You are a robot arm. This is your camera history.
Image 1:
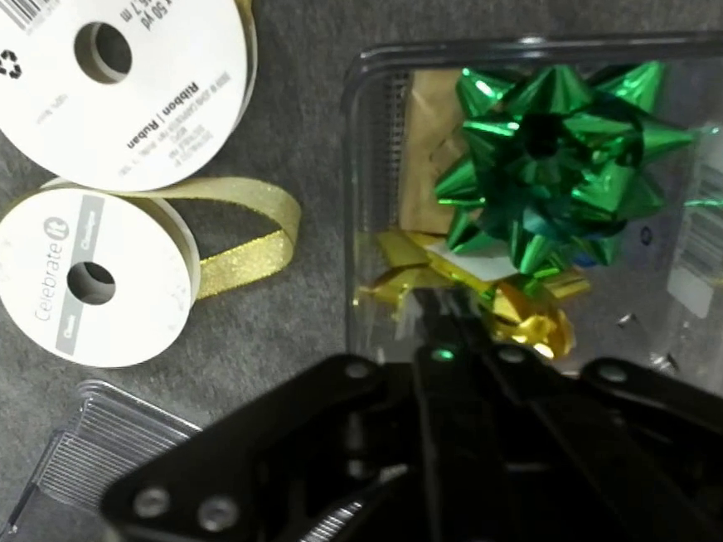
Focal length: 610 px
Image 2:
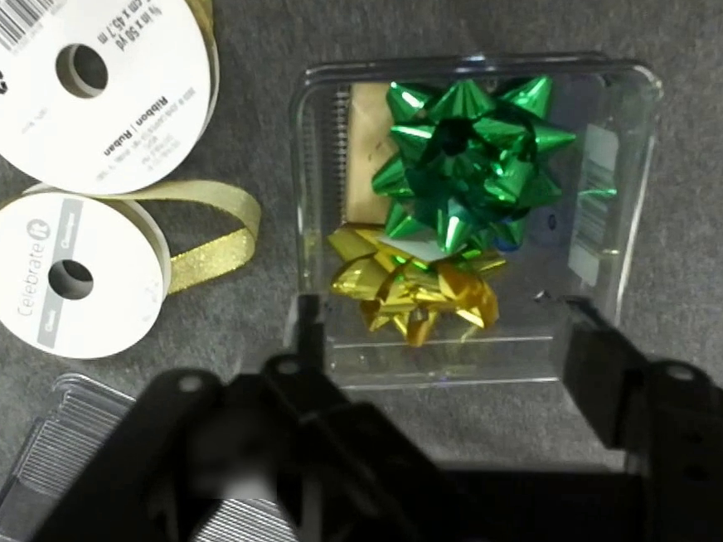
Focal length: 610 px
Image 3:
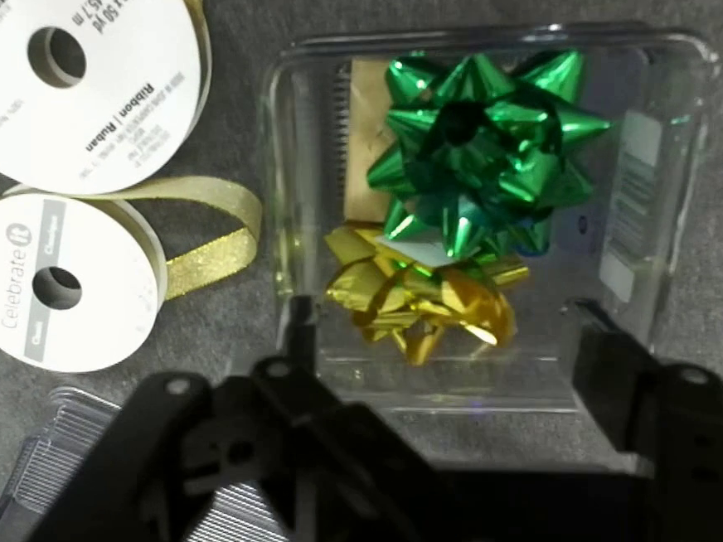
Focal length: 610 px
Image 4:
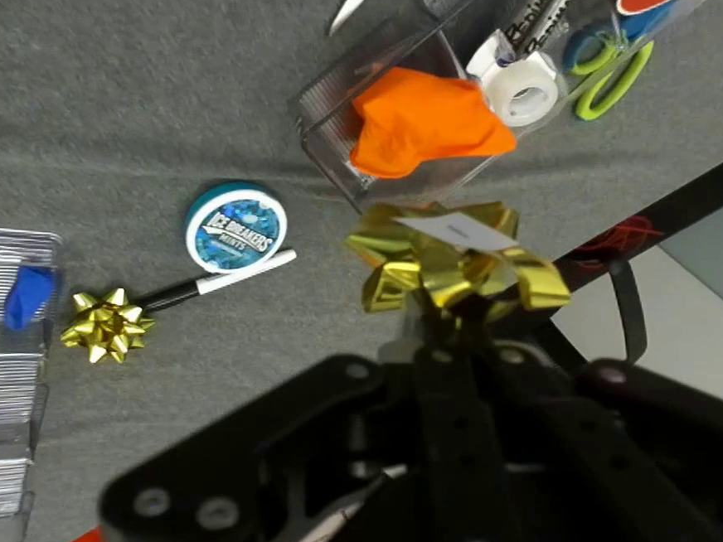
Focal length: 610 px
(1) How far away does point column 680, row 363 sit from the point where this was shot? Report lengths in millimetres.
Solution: Approx. 1984 mm
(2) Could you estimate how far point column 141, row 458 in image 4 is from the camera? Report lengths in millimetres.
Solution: Approx. 628 mm
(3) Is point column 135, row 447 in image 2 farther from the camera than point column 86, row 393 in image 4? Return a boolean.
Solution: False
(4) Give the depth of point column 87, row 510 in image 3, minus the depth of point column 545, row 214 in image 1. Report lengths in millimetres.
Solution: -90 mm
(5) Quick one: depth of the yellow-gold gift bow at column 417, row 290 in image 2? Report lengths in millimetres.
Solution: Approx. 210 mm
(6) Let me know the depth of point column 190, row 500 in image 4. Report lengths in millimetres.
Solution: Approx. 84 mm
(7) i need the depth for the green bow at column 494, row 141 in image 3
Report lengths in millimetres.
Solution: Approx. 170 mm
